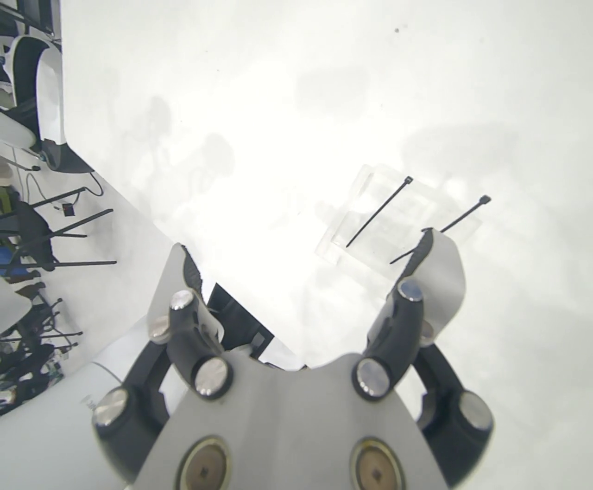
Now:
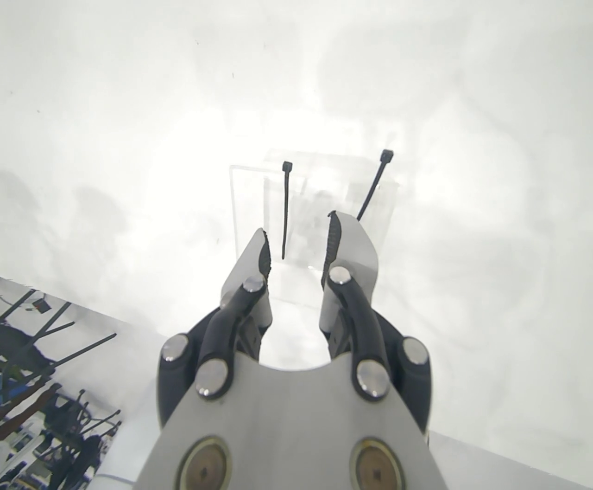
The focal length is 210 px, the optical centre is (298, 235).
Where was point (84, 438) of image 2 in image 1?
[41, 342]
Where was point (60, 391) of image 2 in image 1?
[42, 291]
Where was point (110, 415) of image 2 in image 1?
[72, 334]
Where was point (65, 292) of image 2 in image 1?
[142, 203]
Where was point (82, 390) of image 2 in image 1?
[60, 299]
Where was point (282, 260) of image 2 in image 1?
[346, 248]
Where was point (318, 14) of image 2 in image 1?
[464, 94]
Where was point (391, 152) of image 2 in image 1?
[489, 198]
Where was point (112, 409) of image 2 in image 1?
[76, 328]
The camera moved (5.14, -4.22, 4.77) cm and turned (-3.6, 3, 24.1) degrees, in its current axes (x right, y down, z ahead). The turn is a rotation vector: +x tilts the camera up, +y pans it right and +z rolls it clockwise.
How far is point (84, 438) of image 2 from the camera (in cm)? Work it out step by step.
Same point in image 1: (41, 342)
Lens distortion: too large to triangulate
Depth ≈ 294.7 cm
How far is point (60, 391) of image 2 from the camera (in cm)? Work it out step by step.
Same point in image 1: (42, 291)
Lens distortion: too large to triangulate
Depth ≈ 306.8 cm
